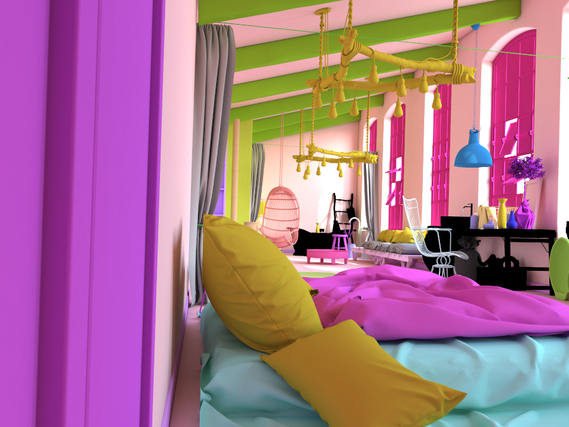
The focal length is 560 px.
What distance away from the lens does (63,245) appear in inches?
18.0

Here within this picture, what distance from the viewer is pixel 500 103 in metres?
8.81

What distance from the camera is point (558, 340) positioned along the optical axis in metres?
2.84

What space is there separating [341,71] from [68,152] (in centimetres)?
529

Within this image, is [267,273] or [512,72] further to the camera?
[512,72]

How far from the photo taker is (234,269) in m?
2.32

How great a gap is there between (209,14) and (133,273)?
465 centimetres

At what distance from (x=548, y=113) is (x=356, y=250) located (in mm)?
6413

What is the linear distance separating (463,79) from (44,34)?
5.73 meters

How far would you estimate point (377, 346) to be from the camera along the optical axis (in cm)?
220

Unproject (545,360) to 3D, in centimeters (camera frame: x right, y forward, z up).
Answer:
(117, 248, -66)

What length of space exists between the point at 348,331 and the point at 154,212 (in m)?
1.21

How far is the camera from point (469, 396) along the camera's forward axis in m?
2.30

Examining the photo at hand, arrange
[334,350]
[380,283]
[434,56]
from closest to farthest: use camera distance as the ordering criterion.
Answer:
1. [334,350]
2. [380,283]
3. [434,56]

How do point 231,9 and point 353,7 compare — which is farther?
point 353,7

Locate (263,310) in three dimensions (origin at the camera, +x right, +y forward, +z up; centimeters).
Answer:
(-9, 237, -41)

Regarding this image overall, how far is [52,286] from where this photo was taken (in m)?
0.46

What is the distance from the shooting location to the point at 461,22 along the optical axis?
779cm

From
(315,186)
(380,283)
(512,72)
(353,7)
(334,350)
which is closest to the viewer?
(334,350)

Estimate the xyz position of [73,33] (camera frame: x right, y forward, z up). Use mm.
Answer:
(-172, 462, 147)

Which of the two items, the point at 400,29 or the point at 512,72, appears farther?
the point at 512,72

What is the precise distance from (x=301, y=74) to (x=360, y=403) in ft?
26.8

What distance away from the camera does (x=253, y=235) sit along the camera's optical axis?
252cm
